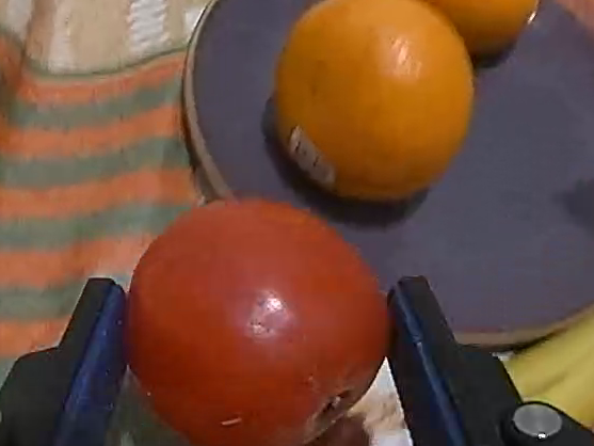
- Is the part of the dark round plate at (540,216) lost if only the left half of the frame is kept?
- Yes
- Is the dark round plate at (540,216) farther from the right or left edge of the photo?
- Left
